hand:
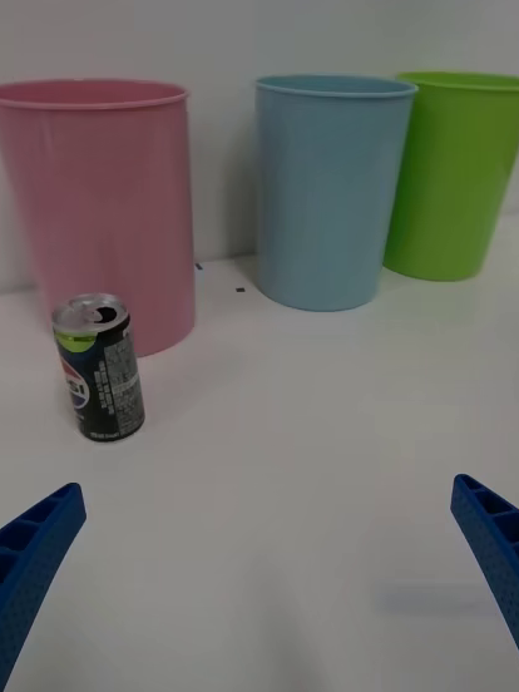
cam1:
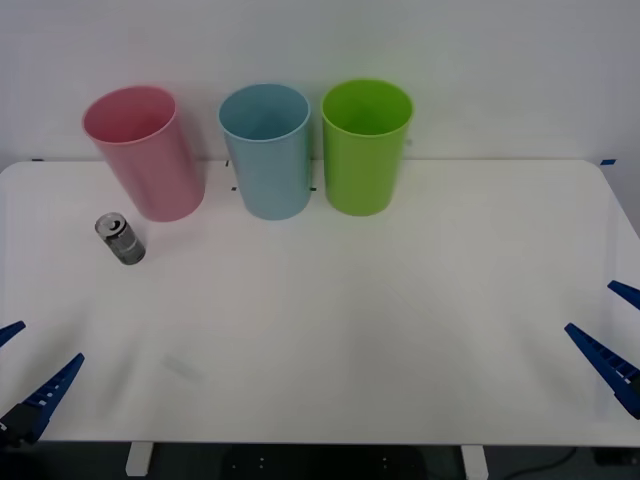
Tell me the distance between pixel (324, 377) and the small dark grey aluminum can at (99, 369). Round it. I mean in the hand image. 20 centimetres
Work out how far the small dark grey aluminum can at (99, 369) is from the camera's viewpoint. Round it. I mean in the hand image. 34 centimetres
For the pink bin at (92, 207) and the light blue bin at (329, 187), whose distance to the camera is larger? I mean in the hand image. the light blue bin
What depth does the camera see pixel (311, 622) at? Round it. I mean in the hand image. 26 centimetres
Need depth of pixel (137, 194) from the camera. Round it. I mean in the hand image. 40 centimetres
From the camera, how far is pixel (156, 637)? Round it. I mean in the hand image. 25 centimetres
